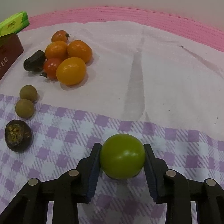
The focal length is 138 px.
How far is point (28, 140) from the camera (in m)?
0.122
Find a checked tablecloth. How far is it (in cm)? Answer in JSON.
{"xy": [199, 143], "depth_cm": 13.1}
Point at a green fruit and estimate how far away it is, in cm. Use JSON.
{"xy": [122, 156], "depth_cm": 9.4}
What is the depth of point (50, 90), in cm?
16.9
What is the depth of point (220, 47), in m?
0.259
